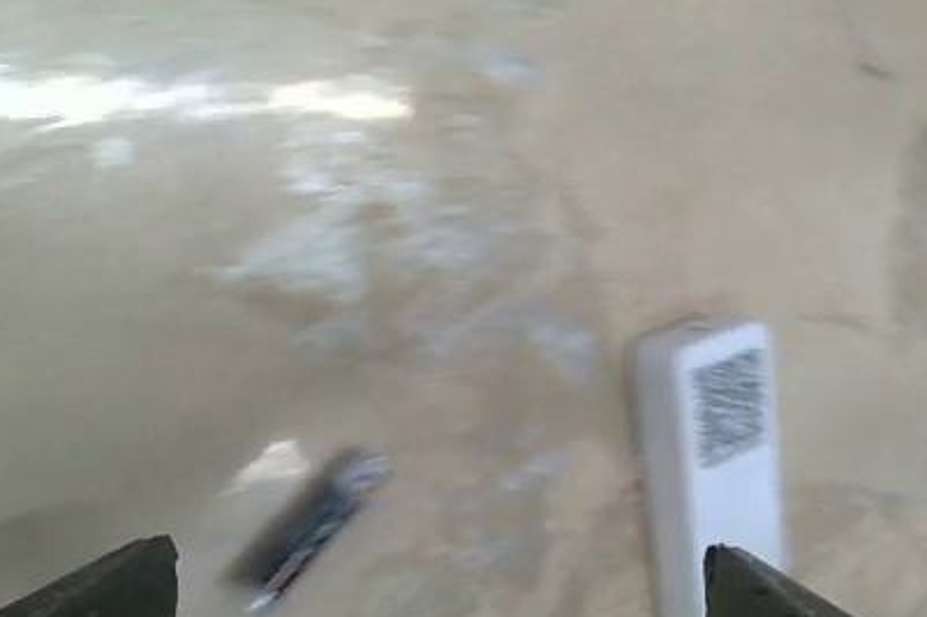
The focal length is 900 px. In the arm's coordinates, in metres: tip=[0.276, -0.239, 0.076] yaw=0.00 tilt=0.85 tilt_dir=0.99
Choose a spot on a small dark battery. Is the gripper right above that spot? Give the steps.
Small dark battery: at (340, 491)
Where the gripper would land: (293, 479)
Offset right in the picture ~ 0.009 m
Offset up in the picture ~ -0.002 m
Picture right, in the arm's axes = (cos(yaw), sin(yaw)) = (cos(0.00), sin(0.00)) = (1.000, 0.000)
Picture up, in the arm's axes = (-sin(yaw), cos(yaw)) = (0.000, 1.000)
Move = offset right * picture right + offset up * picture up = 0.009 * (1.000, 0.000) + (-0.002) * (0.000, 1.000) = (0.009, -0.002) m
New position = tip + move = (0.276, -0.239) + (0.009, -0.002) = (0.285, -0.241) m
Distance to move = sqrt(0.009**2 + (-0.002)**2) = 0.009 m
Lined up (within 0.02 m)? 0.009 < 0.02, so yes
